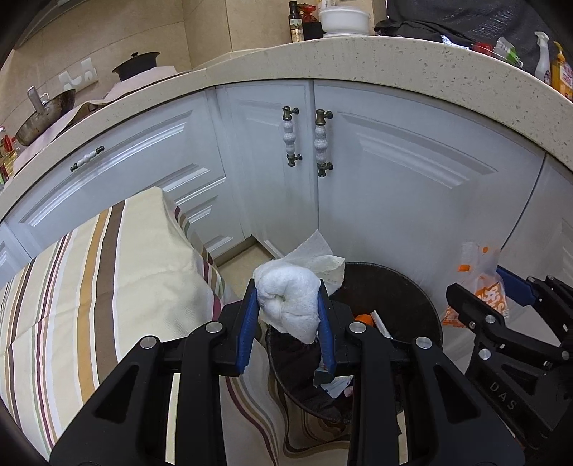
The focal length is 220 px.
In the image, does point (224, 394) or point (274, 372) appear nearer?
point (224, 394)

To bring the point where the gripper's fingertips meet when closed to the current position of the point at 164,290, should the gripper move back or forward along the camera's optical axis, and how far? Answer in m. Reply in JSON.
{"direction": "forward", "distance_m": 0.034}

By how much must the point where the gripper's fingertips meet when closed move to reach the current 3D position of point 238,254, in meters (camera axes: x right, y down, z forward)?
(-0.224, 0.069, 0.857)

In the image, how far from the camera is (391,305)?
1.170 feet

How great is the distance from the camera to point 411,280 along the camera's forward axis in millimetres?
328

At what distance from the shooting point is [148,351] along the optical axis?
57 millimetres

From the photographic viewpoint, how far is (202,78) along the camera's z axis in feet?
1.57

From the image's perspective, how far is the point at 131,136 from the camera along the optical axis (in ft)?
1.47

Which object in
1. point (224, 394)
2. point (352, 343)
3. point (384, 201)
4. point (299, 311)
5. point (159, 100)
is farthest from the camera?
point (159, 100)

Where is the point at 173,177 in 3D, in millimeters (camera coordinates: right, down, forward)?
(-353, -168, 605)

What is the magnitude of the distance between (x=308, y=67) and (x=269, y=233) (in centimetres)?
59.7

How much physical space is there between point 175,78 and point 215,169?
335 mm

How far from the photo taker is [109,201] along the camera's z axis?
48.2 centimetres

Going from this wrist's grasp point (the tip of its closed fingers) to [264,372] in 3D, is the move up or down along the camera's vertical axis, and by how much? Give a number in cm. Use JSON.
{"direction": "down", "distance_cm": 15.1}

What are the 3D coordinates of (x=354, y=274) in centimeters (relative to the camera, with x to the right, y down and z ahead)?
(12.1, 7.8, 38.3)

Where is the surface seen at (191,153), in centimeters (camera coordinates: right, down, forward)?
(-29.5, -24.1, 60.4)

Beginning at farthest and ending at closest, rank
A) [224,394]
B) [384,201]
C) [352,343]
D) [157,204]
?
[384,201] → [157,204] → [224,394] → [352,343]

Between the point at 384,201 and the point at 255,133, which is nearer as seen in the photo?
the point at 384,201

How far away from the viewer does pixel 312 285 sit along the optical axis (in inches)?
4.02

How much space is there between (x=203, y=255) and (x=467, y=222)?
47.8 centimetres

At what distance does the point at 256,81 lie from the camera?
0.38 metres

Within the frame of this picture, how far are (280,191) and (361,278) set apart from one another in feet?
0.97

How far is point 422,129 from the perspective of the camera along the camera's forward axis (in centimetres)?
20.5

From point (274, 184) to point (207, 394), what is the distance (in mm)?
540

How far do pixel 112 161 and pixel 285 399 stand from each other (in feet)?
2.23

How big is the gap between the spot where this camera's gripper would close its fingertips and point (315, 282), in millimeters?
32

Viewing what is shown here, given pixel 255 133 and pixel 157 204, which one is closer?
pixel 157 204
